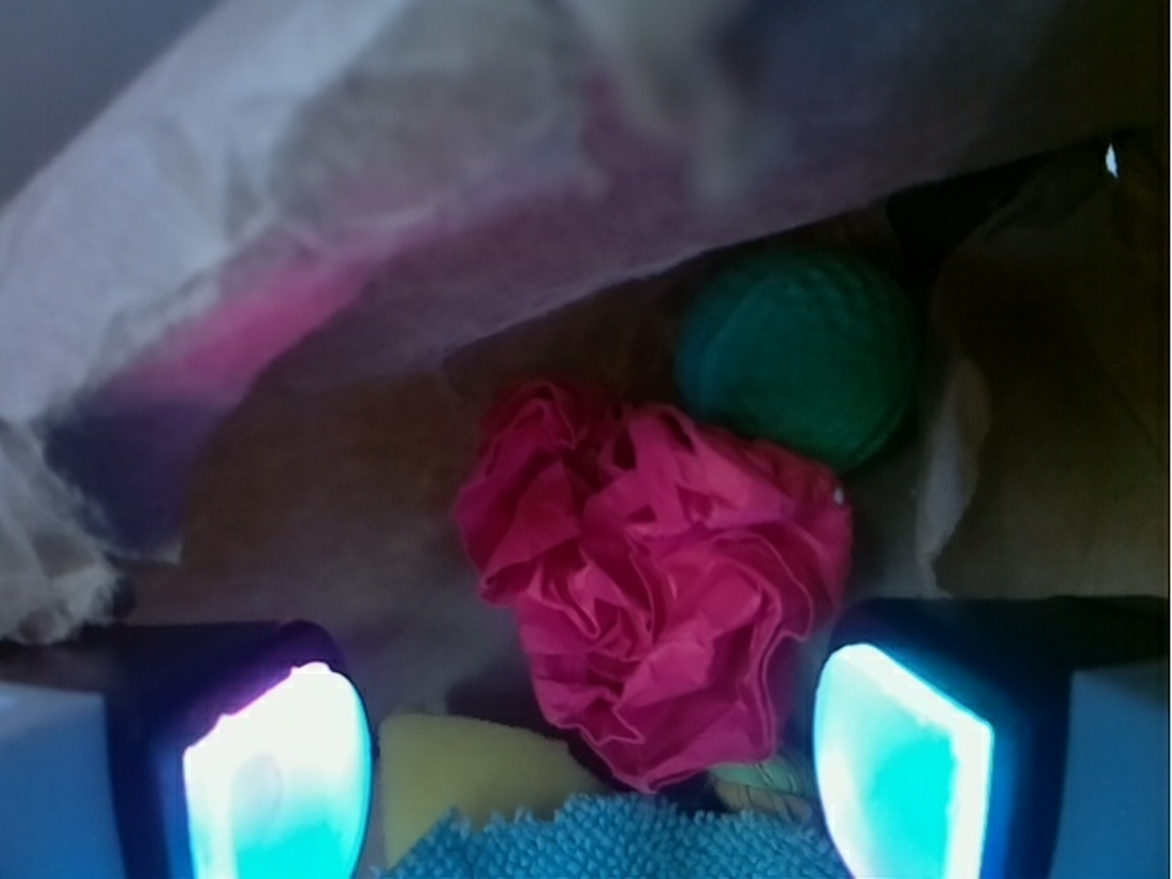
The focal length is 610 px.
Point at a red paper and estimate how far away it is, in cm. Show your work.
Position in the image: (656, 548)
Opposite edges: (461, 526), (780, 645)
Size in the image = sqrt((780 - 461)^2 + (645 - 526)^2) = 340 px
Real size: about 4.6 cm
Distance from the camera = focal length * real size / size in the image = 610 * 4.6 / 340 = 8.3 cm
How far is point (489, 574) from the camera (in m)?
0.085
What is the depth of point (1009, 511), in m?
0.097
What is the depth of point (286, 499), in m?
0.106
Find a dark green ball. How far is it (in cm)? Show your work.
Position in the image: (799, 339)
Opposite edges: (693, 308), (915, 388)
Size in the image = sqrt((915 - 693)^2 + (388 - 308)^2) = 236 px
Real size: about 3.5 cm
Distance from the camera = focal length * real size / size in the image = 610 * 3.5 / 236 = 9.0 cm
